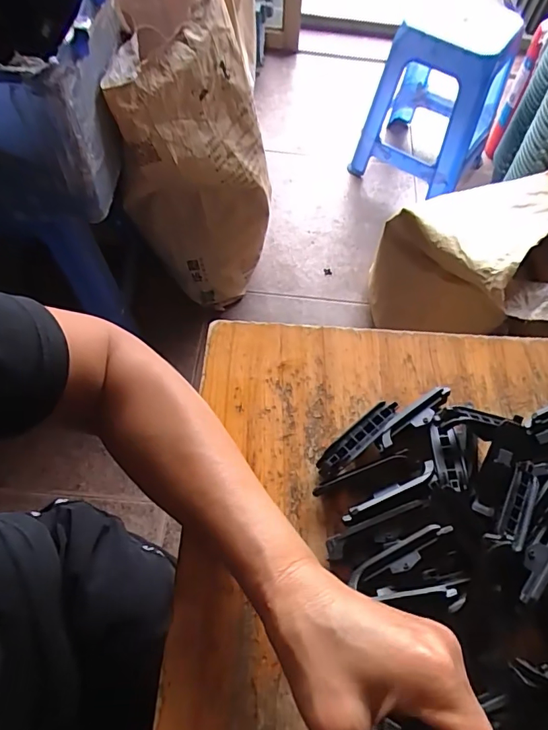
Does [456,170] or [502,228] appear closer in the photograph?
[502,228]

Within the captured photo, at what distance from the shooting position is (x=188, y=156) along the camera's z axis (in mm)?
900

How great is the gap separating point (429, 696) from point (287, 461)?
0.176m

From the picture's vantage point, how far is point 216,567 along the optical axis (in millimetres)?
292

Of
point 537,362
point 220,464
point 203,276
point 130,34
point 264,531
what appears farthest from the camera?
point 203,276

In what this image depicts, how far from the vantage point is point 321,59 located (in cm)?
182.4

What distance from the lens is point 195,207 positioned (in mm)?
1042

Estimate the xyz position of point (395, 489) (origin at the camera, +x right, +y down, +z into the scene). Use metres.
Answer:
(0.081, 0.083, 0.310)

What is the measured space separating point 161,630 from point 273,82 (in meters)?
1.818

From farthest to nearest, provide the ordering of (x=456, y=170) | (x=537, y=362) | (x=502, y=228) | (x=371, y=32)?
(x=371, y=32) > (x=456, y=170) > (x=502, y=228) > (x=537, y=362)

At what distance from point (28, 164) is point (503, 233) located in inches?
36.46

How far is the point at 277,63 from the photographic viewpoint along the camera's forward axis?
175.3 centimetres

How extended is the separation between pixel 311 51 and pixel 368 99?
0.899 ft

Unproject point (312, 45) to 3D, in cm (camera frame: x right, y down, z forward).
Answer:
(14.6, -118.5, 179.3)

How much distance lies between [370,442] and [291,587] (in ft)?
0.446

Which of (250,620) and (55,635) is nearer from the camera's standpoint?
(250,620)

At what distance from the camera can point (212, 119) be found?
0.919 metres

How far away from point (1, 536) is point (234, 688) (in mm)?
233

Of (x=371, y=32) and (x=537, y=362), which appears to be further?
(x=371, y=32)

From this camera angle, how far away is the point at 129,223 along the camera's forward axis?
1.084m

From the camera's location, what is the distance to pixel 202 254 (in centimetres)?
115.0

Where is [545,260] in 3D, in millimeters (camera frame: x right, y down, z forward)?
(577, -221, 991)

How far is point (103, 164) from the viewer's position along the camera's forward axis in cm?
79.4
